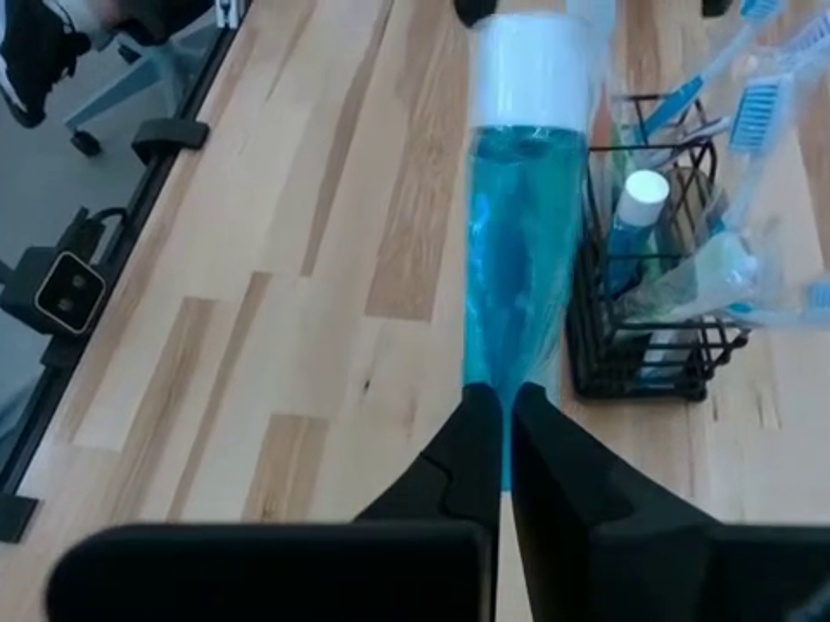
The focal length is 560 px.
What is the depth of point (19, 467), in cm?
34.3
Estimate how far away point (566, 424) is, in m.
0.086
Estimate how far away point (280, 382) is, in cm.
36.2
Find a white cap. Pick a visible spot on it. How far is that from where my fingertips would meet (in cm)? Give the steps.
Where the fingertips would meet: at (503, 408), depth ~ 10.9 cm
White cap: at (531, 54), depth ~ 9.6 cm
Forward = object depth - fingertip depth = 9.6 - 10.9 = -1.3 cm
Right of the fingertips ~ 0.4 cm
Down from the fingertips ~ -6.3 cm
Total distance = sqrt(forward**2 + right**2 + down**2) = sqrt((-1.3)**2 + 0.4**2 + (-6.3)**2) = 6.4 cm
